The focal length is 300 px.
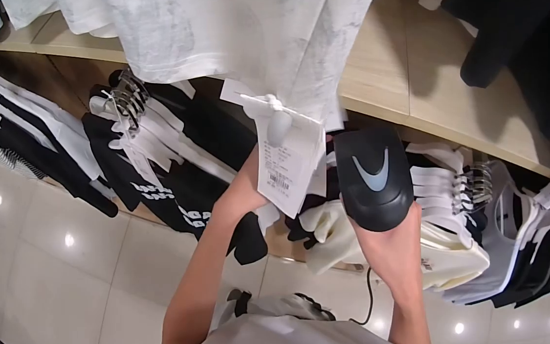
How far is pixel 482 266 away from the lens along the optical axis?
59.5 cm

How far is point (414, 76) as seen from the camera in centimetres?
35.6

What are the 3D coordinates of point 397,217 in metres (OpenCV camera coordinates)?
(0.116, 0.044, 0.267)

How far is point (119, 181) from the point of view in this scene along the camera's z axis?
2.470ft

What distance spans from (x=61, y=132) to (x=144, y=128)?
0.41 metres

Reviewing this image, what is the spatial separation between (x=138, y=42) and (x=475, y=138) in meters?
0.40

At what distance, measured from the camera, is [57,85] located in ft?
3.15

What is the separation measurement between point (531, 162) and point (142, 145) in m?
0.65

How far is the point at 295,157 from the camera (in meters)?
0.25

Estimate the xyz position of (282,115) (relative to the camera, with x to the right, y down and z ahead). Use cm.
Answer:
(0.5, -3.4, 18.1)

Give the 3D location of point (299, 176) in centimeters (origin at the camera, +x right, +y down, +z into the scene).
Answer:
(2.2, 0.4, 27.1)

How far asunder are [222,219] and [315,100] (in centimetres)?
24.0

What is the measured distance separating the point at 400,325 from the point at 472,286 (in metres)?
0.67

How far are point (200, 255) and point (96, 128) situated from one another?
0.46 metres

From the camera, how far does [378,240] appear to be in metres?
0.29

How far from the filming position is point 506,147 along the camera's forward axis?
33.8 centimetres

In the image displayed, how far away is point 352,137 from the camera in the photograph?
11.29 inches

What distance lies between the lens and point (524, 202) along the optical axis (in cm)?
65.3
